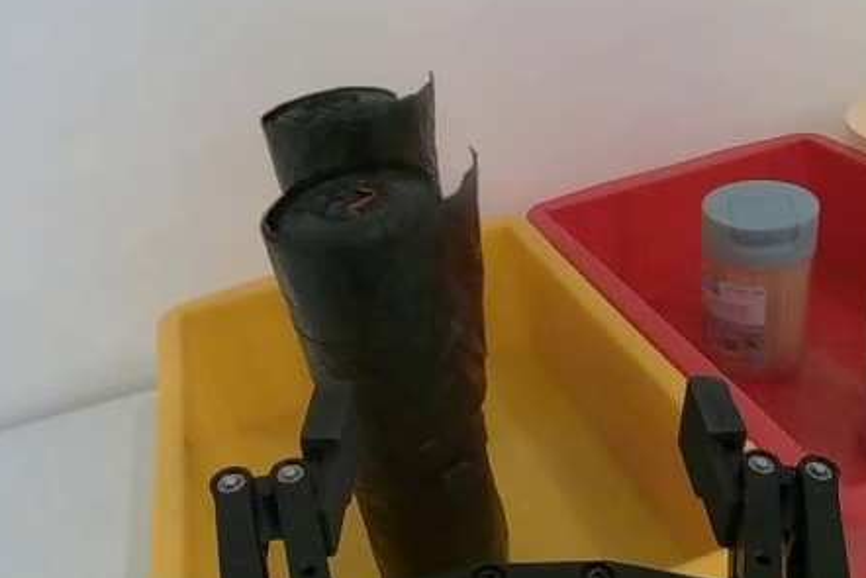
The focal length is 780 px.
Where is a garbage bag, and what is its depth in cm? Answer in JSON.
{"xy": [386, 381], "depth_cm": 19.3}
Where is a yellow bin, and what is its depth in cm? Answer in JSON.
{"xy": [183, 496], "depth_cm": 25.4}
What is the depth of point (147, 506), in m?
0.354
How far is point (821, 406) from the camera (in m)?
0.348
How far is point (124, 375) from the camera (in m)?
0.441
